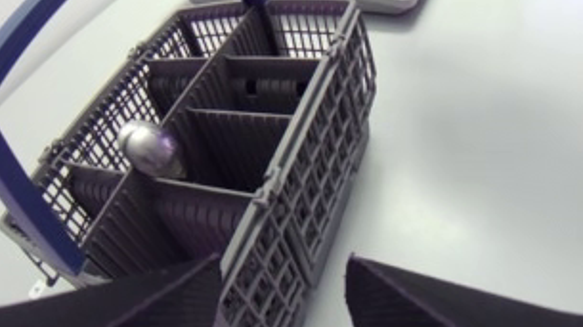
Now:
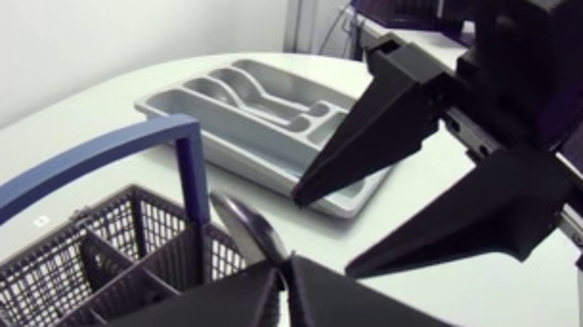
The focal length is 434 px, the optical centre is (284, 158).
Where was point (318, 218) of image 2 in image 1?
[378, 19]
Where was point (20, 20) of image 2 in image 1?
out of view
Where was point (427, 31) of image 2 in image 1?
out of view
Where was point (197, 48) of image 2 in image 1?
out of view
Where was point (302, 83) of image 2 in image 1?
out of view
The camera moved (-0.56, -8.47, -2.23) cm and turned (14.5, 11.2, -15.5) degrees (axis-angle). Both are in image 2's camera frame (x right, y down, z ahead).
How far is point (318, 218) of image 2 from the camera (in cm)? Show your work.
In image 1: (378, 19)
Lens distortion: too large to triangulate
Depth by eye ≈ 52.2 cm
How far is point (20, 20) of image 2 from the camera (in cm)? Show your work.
In image 1: out of view, so can't triangulate
Depth by eye ≈ 60.3 cm
